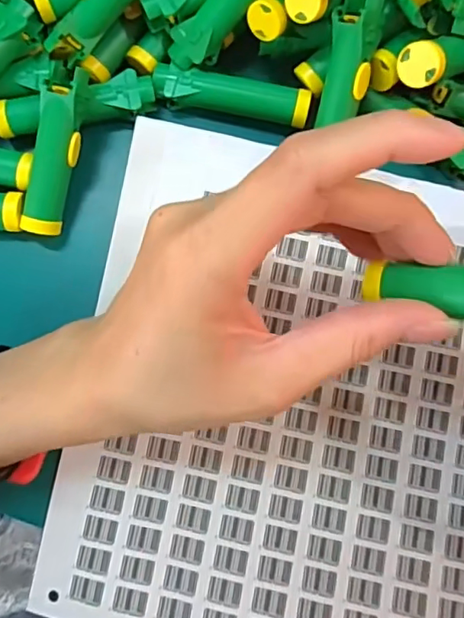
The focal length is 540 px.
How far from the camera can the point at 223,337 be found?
0.168 metres

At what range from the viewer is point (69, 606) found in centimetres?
26.3

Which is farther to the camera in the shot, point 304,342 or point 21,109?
point 21,109

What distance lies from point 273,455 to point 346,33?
0.650 ft

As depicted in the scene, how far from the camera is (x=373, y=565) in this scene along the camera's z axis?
26.4cm

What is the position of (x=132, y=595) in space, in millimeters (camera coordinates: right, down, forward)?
(-45, 125, 262)

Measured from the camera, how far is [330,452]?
26.6cm

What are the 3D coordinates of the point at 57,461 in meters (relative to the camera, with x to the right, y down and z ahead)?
(-0.081, 0.068, 0.260)

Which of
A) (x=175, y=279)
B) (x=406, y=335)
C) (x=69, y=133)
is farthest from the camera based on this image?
(x=69, y=133)

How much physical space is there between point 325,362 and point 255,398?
0.083ft

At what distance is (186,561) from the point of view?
0.263 metres

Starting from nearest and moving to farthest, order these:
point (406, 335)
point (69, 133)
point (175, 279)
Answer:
point (175, 279), point (406, 335), point (69, 133)

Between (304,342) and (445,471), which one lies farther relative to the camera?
(445,471)

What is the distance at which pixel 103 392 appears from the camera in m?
0.192

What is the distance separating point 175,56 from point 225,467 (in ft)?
0.659

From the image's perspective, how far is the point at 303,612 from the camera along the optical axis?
262 millimetres

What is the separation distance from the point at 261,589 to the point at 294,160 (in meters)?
0.203

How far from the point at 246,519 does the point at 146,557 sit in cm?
4.8

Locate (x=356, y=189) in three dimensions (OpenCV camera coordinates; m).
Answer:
(0.039, -0.038, 0.167)

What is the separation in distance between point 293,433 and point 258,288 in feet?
0.228

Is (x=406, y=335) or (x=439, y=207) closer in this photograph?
(x=406, y=335)

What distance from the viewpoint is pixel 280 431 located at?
0.870 ft

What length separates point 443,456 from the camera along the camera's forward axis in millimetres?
268
